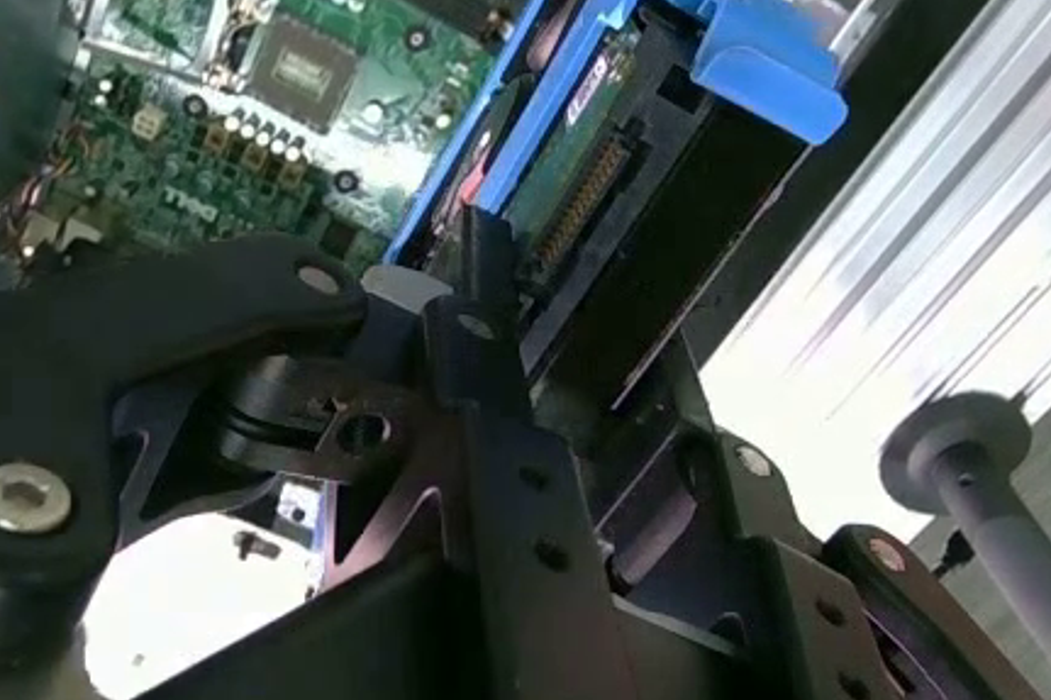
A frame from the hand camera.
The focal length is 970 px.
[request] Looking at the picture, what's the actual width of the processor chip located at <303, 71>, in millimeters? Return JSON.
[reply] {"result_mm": 41}
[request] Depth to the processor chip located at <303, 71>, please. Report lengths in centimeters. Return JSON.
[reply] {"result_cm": 42.3}
